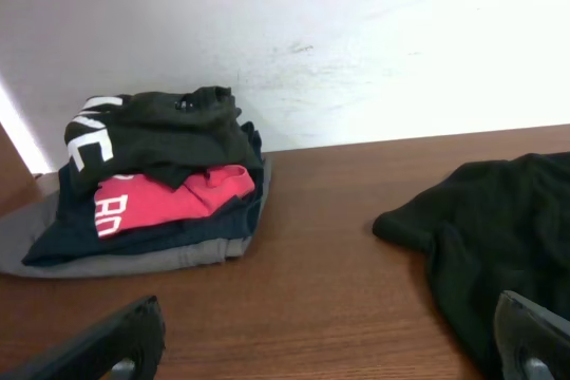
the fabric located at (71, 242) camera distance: 0.359 metres.
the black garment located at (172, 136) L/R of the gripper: Left.
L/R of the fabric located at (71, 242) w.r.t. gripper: Left.
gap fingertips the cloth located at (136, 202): 0.333 metres.
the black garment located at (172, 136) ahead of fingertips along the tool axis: 0.297 metres.
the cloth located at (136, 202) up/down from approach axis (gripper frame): 0.096 metres down.
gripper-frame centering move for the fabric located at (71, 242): 0.276 metres left / 0.135 metres down.
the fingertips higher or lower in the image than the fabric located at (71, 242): Lower.
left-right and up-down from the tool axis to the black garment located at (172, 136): 0.177 metres left / 0.041 metres down.
